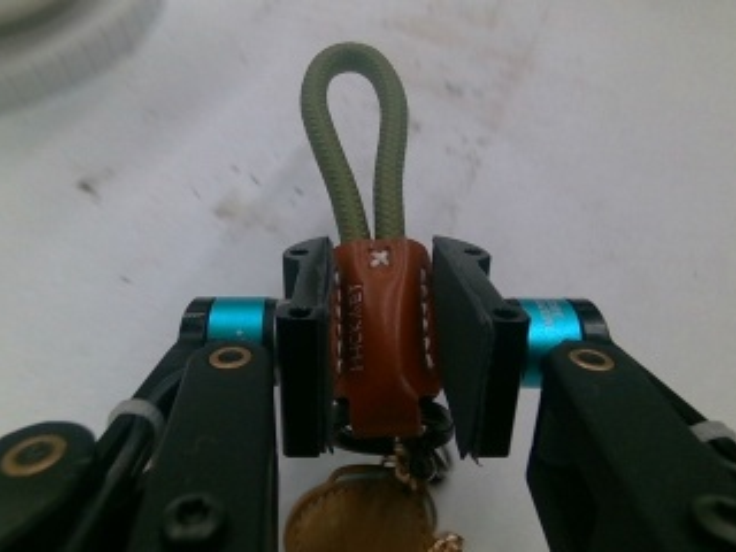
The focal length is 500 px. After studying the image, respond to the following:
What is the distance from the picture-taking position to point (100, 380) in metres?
0.13

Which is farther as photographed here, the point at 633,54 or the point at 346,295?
the point at 633,54

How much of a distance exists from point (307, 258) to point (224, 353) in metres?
0.03

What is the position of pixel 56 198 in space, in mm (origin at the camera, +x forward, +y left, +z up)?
(164, 106, 26)

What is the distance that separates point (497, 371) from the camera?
0.260 ft

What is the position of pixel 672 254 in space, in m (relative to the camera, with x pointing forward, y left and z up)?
(0.171, -0.101, 0.007)

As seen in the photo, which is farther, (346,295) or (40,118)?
(40,118)

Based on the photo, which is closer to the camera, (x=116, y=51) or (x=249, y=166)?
(x=249, y=166)

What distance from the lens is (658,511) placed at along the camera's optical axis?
50mm

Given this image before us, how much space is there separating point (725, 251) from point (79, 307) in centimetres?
20.8

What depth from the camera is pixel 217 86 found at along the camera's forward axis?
19.8 cm

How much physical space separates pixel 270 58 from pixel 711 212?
17.9cm

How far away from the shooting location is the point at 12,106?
0.18m

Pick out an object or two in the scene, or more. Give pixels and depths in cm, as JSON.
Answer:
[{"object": "keychain", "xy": [378, 334], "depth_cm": 9.5}]

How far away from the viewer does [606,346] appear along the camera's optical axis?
0.259ft

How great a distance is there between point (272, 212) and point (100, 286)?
59mm

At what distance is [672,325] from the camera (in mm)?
156

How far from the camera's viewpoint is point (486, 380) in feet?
0.26
